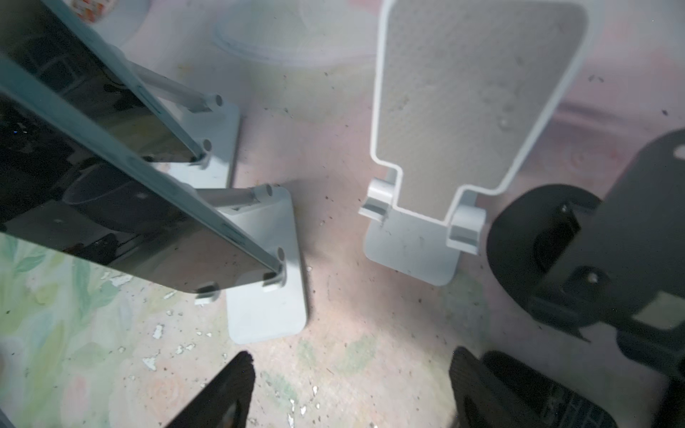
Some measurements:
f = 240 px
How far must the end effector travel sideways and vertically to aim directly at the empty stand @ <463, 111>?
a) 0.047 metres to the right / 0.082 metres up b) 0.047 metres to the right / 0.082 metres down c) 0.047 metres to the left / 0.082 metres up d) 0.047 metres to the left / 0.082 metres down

a

